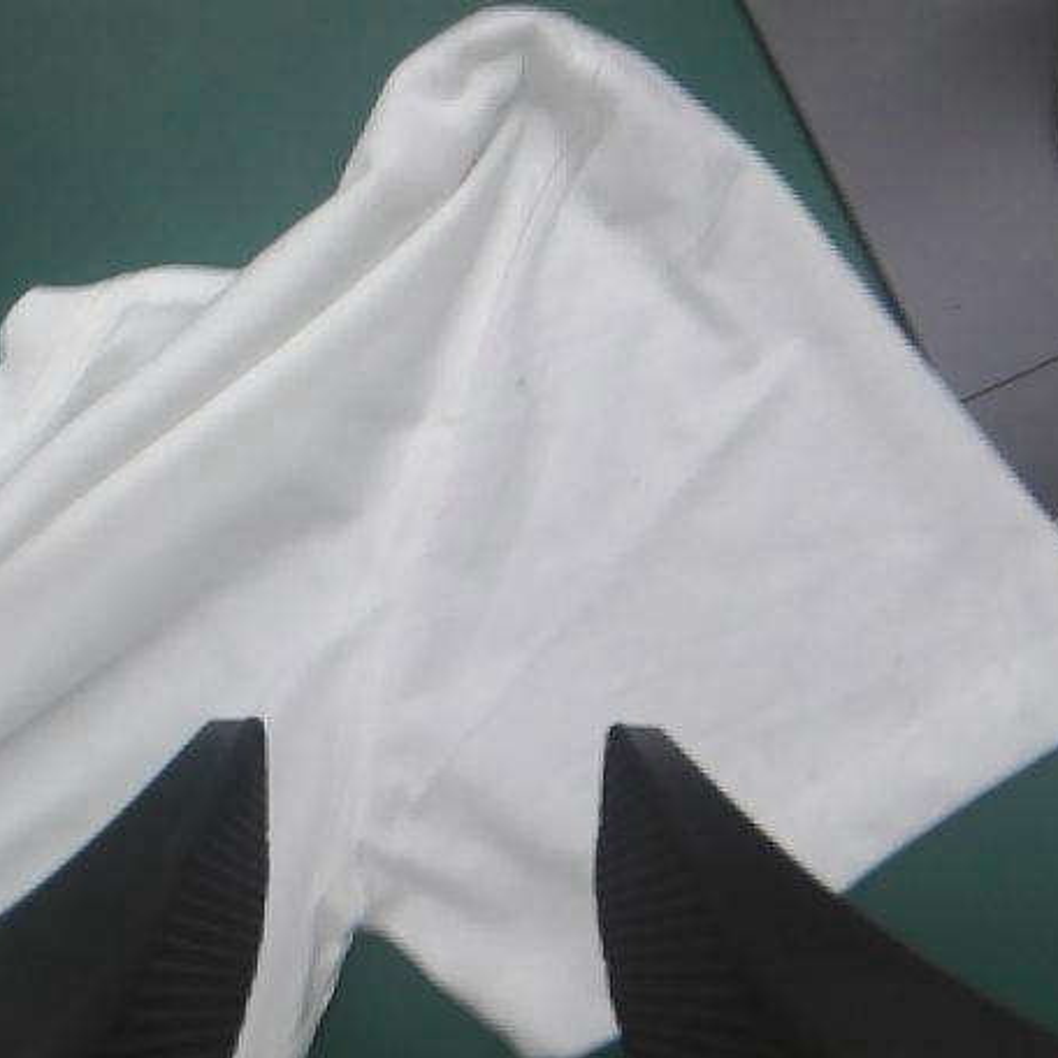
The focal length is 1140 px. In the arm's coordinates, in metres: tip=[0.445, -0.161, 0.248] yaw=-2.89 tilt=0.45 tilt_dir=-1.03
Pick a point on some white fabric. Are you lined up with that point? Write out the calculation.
White fabric: at (548, 446)
Where the gripper would land: (513, 676)
Gap right in the image ≈ 0.009 m
Gap up in the image ≈ 0.058 m
Image right, in the arm's axes = (cos(yaw), sin(yaw)) = (cos(-2.89), sin(-2.89)) = (-0.969, -0.249)
Image up, in the arm's axes = (-sin(yaw), cos(yaw)) = (0.249, -0.969)
Move = gap right · image right + gap up · image up = 0.009 · (-0.969, -0.249) + 0.058 · (0.249, -0.969) = (0.006, -0.058) m
New position = tip + move = (0.445, -0.161) + (0.006, -0.058) = (0.451, -0.219) m
Length of the move = √(0.006² + (-0.058)²) = 0.058 m
Lined up (within 0.02 m)? 0.058 ≥ 0.02, so no
